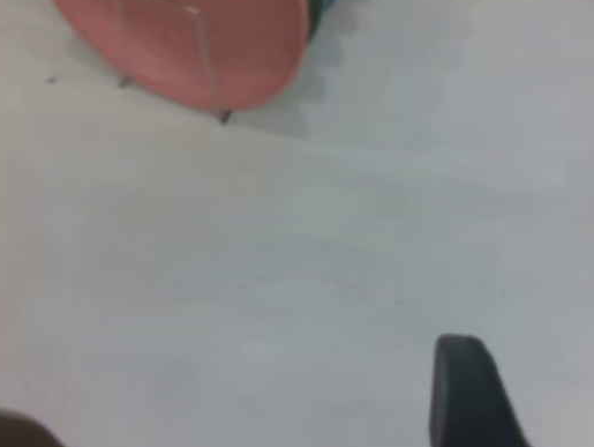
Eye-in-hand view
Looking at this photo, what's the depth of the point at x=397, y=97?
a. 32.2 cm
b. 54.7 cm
b

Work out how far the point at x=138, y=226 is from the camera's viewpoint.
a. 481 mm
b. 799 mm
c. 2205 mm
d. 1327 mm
a

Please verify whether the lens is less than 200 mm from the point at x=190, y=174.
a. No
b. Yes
a

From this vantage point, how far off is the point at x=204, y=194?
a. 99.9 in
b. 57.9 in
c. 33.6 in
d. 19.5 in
d

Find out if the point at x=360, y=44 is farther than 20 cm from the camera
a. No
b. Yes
b

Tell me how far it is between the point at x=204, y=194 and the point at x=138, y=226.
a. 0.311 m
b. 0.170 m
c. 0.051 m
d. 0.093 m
c

